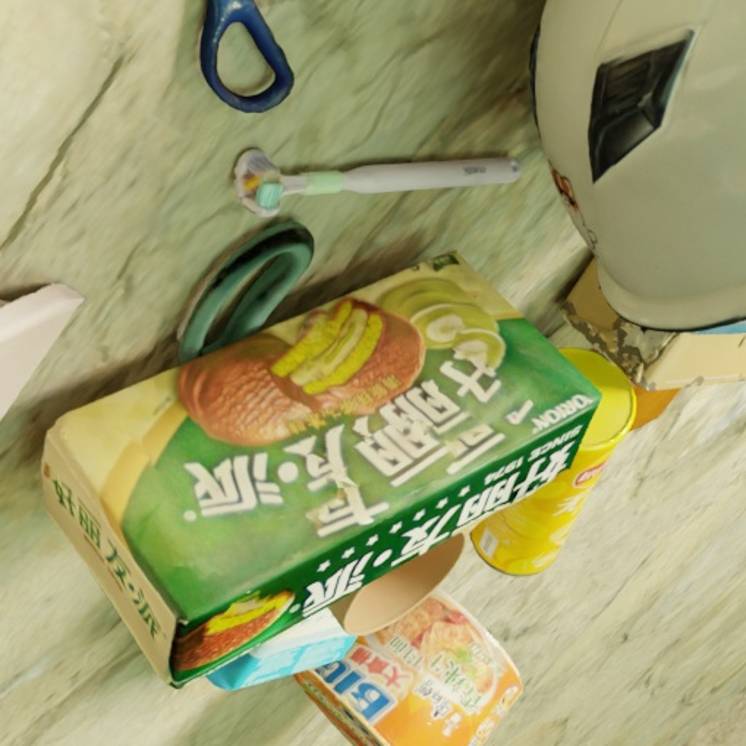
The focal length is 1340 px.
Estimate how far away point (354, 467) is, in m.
0.588
